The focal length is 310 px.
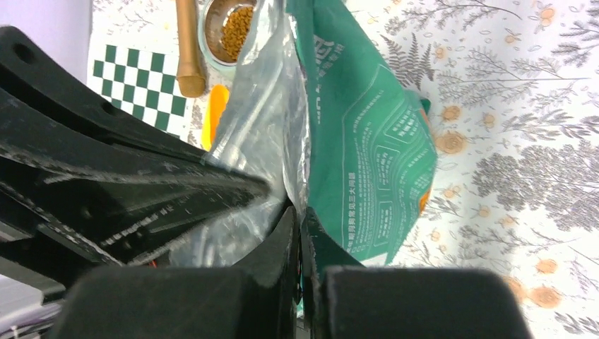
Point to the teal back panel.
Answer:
(367,142)

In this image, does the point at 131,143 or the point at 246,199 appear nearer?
the point at 131,143

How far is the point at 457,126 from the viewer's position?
15.73 inches

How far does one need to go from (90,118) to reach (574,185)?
0.467 meters

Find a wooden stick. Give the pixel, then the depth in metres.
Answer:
(188, 49), 0.535 metres

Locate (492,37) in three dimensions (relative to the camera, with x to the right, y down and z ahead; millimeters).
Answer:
(237, -168, 376)

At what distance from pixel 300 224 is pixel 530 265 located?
398mm

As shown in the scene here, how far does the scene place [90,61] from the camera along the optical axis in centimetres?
69.6

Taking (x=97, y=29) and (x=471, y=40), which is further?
(x=97, y=29)

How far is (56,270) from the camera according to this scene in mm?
134

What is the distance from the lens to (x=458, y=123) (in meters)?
0.398

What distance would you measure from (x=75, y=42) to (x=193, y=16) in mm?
391

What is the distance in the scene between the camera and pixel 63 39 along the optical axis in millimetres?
720

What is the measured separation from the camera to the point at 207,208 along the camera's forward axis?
155 millimetres

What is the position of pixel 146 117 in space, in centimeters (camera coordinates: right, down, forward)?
(-32.5, -11.6, 63.3)

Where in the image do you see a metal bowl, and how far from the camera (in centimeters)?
[210,35], 50.3 centimeters

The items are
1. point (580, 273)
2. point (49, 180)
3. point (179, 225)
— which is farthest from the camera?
point (580, 273)

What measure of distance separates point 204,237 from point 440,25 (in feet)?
1.311

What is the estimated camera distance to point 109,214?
140mm

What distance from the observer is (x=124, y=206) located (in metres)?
0.140
